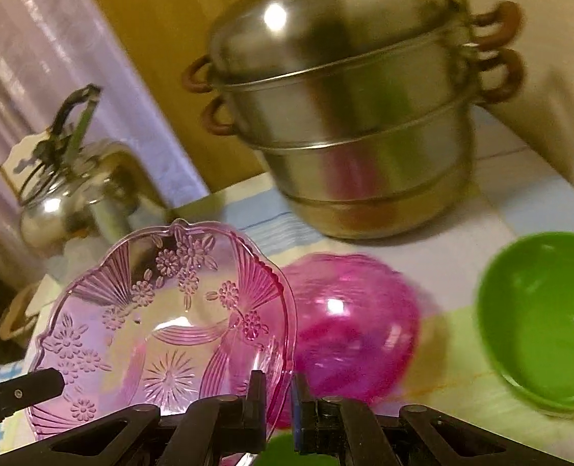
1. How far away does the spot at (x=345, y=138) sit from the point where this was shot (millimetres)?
324 mm
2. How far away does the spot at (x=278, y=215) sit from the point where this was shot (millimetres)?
533 mm
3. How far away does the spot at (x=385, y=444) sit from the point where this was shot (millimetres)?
67 mm
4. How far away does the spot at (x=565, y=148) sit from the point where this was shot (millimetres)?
383 mm
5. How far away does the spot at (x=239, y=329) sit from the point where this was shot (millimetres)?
185 mm
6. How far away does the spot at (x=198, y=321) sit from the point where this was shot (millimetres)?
203 mm
